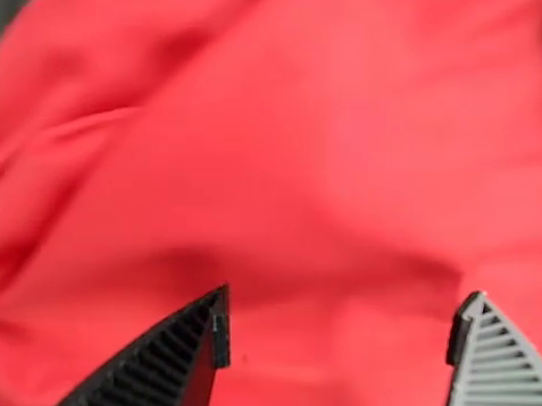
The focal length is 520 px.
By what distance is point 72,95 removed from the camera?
0.544ft

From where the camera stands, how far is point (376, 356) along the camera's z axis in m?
0.17

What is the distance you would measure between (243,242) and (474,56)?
0.343ft

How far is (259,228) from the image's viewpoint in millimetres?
169

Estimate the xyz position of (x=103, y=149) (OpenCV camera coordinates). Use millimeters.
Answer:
(-54, -17, 166)

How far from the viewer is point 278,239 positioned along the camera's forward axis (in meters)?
0.17

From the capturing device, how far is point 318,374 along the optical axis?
17.2 cm

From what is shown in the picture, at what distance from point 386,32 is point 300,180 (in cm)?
6.1

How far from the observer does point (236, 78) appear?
171 millimetres

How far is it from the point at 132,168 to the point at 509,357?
118mm

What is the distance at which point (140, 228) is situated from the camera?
0.535ft

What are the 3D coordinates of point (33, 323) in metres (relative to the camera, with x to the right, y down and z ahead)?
(-0.076, 0.039, 0.162)

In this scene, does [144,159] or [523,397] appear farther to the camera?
[144,159]

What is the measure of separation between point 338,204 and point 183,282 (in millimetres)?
56

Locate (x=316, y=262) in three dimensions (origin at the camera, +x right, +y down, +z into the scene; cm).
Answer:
(1.5, 2.0, 17.0)

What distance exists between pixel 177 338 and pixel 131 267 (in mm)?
58

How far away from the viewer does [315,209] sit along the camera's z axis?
16.8cm

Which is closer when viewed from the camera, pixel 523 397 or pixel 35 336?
pixel 523 397

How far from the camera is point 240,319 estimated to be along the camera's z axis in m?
0.17

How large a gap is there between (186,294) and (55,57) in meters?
0.09
